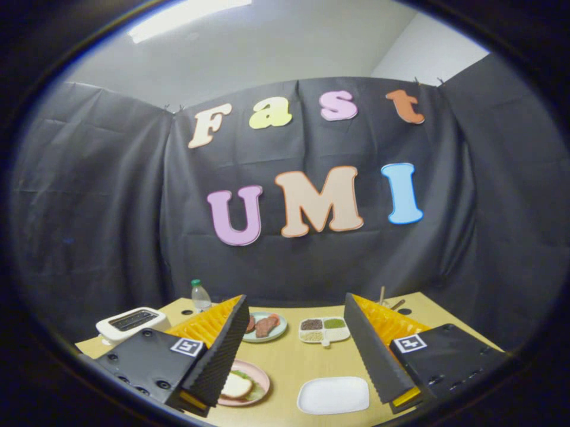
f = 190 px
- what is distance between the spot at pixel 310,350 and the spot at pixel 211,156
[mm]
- 1121 mm.
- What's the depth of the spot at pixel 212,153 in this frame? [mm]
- 1009 mm.
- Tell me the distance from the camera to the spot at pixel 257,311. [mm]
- 685 mm.
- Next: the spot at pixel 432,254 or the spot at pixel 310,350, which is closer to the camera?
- The spot at pixel 310,350.
